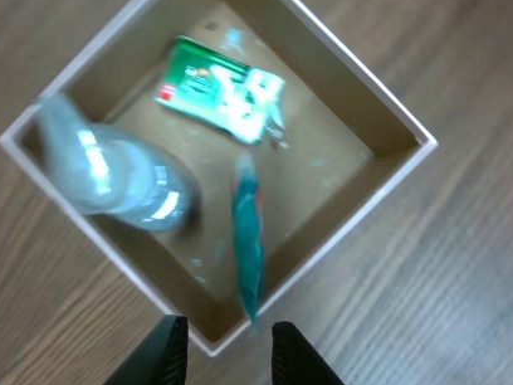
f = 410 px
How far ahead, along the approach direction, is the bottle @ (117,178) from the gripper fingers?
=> 4.0 in
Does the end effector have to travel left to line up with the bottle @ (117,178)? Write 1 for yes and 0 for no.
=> 1
